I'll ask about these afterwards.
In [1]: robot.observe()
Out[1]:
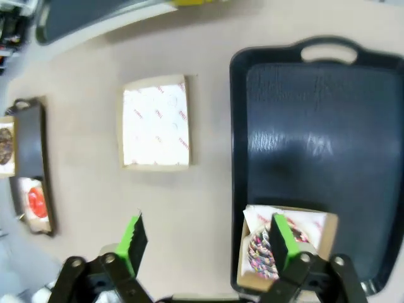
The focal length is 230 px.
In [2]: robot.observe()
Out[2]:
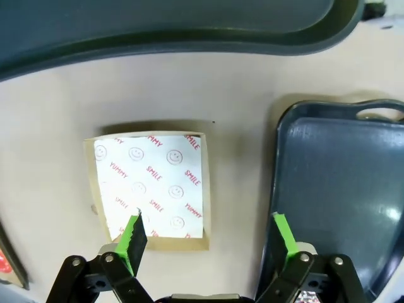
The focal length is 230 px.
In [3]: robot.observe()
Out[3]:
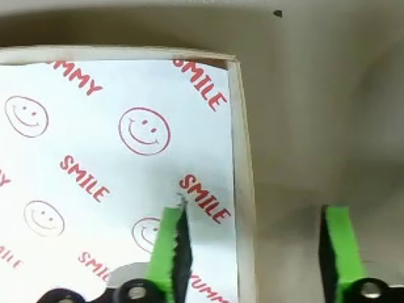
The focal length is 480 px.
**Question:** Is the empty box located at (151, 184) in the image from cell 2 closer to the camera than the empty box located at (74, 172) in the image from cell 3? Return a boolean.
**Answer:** false

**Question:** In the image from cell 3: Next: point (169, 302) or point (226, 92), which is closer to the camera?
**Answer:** point (169, 302)

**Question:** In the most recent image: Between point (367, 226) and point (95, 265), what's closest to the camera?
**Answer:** point (367, 226)

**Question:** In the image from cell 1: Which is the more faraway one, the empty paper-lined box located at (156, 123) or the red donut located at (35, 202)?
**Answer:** red donut

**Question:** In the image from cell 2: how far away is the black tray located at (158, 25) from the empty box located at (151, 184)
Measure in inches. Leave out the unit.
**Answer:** 7.1

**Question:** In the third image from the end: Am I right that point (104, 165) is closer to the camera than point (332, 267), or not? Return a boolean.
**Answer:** false

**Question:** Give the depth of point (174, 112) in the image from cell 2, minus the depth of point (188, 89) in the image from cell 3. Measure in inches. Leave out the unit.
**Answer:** 3.6

